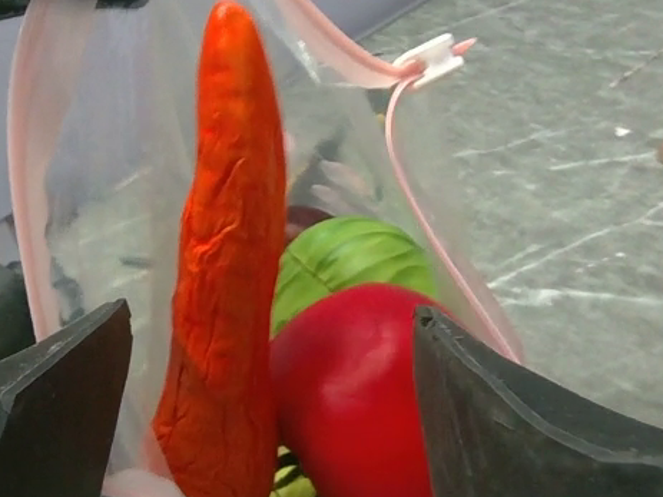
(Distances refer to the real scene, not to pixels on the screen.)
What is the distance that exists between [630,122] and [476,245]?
180 mm

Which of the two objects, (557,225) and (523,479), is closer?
(523,479)

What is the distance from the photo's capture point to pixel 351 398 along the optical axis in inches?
6.71

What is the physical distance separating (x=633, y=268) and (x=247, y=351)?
0.35 meters

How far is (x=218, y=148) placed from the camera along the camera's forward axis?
0.445 ft

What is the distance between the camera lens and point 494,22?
688 millimetres

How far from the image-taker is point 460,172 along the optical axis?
531 mm

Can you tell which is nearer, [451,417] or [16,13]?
[451,417]

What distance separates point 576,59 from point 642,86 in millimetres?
74

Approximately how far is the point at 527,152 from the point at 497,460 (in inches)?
18.65

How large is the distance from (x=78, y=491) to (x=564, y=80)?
57.4cm

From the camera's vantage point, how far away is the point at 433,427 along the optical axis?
0.13 metres

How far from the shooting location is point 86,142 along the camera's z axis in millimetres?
143

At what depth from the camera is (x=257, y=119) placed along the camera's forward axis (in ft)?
0.44

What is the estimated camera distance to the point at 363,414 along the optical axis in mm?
170

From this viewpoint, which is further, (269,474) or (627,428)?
(269,474)

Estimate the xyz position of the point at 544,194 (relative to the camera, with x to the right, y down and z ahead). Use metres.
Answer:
(0.164, -0.042, 0.491)

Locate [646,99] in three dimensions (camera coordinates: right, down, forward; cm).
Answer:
(26.6, -12.6, 53.9)

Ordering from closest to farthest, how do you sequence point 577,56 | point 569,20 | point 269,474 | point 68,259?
point 68,259 → point 269,474 → point 577,56 → point 569,20

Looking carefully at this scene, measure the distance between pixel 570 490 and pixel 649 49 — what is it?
62.2 centimetres

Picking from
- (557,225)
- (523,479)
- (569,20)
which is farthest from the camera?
(569,20)

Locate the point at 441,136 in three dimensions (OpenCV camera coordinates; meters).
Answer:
(0.099, -0.101, 0.570)

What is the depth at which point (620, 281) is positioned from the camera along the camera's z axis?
16.56 inches
